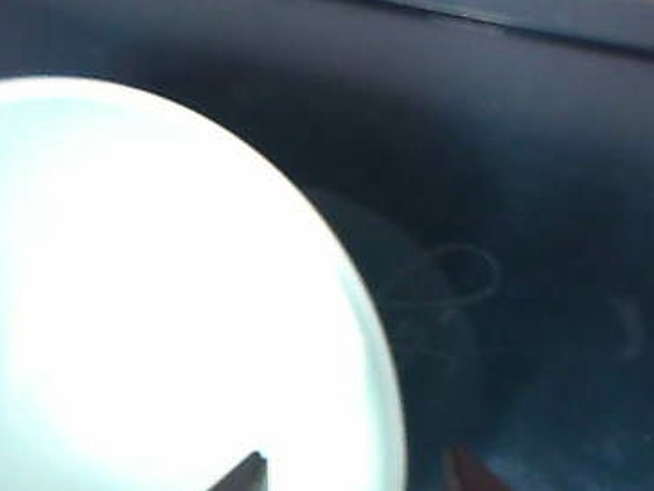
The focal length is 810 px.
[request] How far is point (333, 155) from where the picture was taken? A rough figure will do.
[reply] About 18 cm.
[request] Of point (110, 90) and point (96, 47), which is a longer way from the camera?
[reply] That would be point (96, 47).
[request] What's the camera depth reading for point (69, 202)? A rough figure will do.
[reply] It's about 17 cm away.
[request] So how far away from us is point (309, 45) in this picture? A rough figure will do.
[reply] Roughly 18 cm from the viewpoint.
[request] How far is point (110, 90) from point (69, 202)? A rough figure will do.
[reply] Roughly 4 cm in a straight line.
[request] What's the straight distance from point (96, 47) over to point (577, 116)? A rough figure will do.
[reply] My estimate is 11 cm.
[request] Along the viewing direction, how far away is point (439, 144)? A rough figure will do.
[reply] I'd estimate 17 cm.
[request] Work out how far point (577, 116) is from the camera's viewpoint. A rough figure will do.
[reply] Point (577, 116) sits about 17 cm away.
